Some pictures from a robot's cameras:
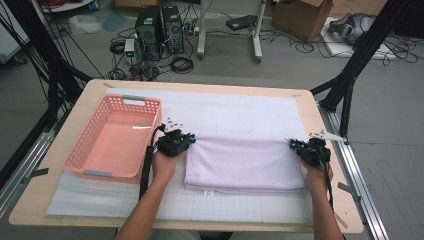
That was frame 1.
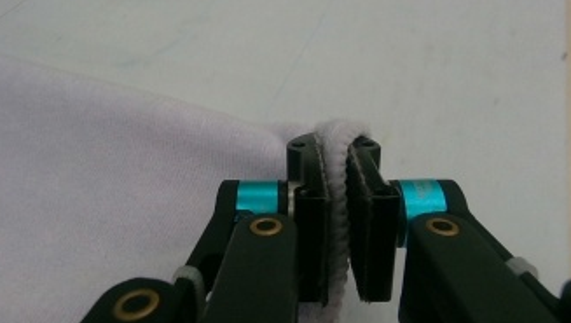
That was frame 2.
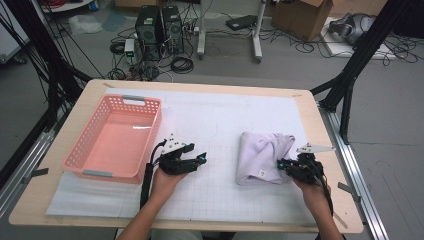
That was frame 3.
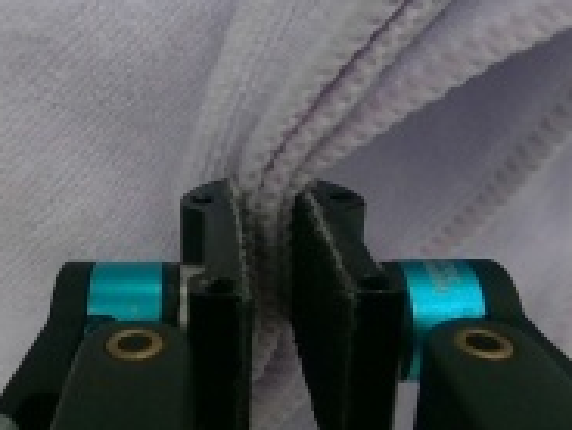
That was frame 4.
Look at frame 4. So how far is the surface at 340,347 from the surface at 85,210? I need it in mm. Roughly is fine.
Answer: 77
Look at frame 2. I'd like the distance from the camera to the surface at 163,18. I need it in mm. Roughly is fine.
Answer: 229
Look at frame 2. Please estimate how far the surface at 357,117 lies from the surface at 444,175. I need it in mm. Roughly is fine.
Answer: 44
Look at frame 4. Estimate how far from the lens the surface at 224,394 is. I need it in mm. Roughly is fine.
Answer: 79
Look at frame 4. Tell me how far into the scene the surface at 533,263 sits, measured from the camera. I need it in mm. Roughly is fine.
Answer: 137
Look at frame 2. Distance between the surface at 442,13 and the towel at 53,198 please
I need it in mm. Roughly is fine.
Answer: 212
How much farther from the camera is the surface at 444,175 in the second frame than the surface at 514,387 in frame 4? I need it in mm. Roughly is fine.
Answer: 80
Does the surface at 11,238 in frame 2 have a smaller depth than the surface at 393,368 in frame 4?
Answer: No
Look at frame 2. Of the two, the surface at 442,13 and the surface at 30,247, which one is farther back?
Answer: surface at 442,13
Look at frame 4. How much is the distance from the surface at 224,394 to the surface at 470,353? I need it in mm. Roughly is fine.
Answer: 27
